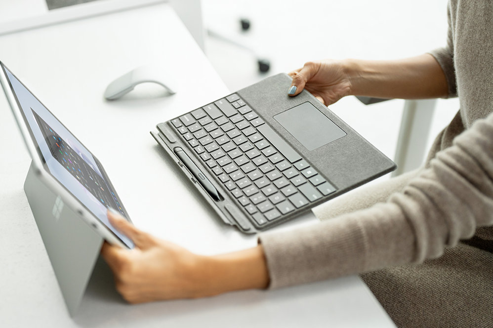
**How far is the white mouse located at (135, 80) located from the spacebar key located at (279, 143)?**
Approximately 29.6 cm

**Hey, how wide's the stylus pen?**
Approximately 1.2 cm

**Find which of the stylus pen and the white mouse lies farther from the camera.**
The white mouse

